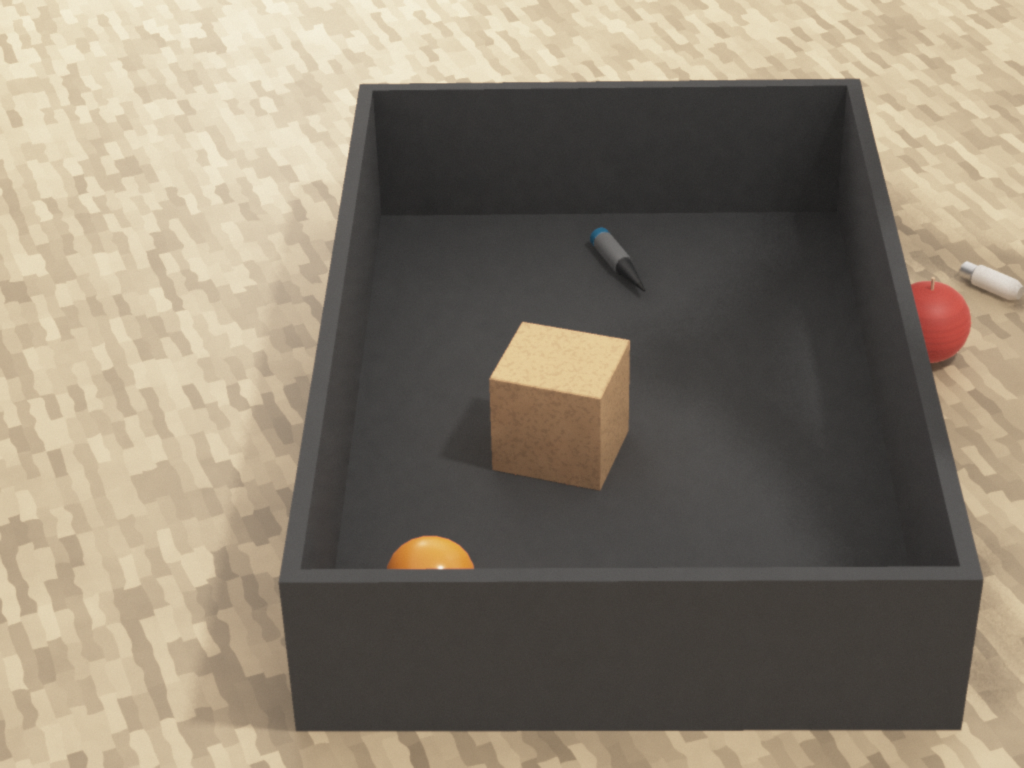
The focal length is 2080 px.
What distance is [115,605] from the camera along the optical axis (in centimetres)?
135.5

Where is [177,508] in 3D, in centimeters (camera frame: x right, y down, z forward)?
(-23.0, 8.6, 143.4)

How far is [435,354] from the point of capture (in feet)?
5.150

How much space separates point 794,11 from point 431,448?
762mm

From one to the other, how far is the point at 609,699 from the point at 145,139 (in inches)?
32.60

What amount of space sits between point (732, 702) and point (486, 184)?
2.003 ft

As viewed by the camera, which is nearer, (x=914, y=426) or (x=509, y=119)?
(x=914, y=426)

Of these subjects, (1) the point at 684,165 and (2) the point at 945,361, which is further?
(1) the point at 684,165

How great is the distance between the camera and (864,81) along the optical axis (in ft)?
6.265

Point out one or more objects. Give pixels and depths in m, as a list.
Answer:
- plug [992,281]: 1.615 m
- box [560,405]: 1.401 m

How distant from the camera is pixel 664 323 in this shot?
5.237 ft

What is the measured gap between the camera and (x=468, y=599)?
1.194m

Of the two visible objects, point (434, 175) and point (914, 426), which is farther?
point (434, 175)

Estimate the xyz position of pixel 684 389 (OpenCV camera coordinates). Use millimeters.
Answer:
(126, 4, 1527)

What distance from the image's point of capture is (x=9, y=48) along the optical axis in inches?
78.75

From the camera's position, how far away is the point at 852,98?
1.636m

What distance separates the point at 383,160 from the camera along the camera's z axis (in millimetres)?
1701

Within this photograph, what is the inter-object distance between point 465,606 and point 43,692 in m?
0.287
